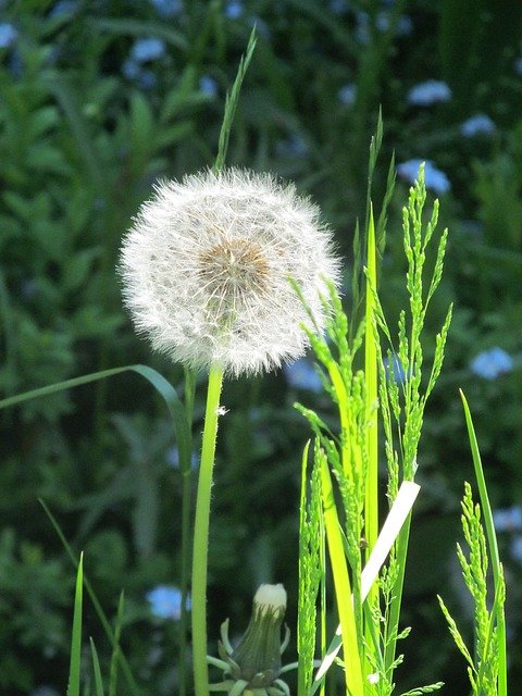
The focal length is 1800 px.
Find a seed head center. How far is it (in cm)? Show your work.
Pixel: (234, 271)
Endpoints: (203, 284), (264, 257)
Apparent size = sqrt((264 - 203)^2 + (284 - 257)^2) = 67 px
Physical size: about 1.4 cm
Depth = focal length * physical size / apparent size = 1800 * 1.4 / 67 = 37.6 cm
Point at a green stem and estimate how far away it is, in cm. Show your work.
Pixel: (397, 595)
Endpoints: (388, 678), (410, 512)
Apparent size = sqrt((410 - 388)^2 + (678 - 512)^2) = 167 px
Physical size: about 3.3 cm
Depth = focal length * physical size / apparent size = 1800 * 3.3 / 167 = 35.6 cm
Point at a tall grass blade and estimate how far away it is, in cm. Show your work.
Pixel: (491, 547)
Endpoints: (460, 390), (506, 695)
Apparent size = sqrt((506 - 460)^2 + (695 - 390)^2) = 308 px
Physical size: about 6.2 cm
Depth = focal length * physical size / apparent size = 1800 * 6.2 / 308 = 36.2 cm
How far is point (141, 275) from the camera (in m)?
0.408
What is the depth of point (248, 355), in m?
0.387
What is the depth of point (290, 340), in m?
0.400
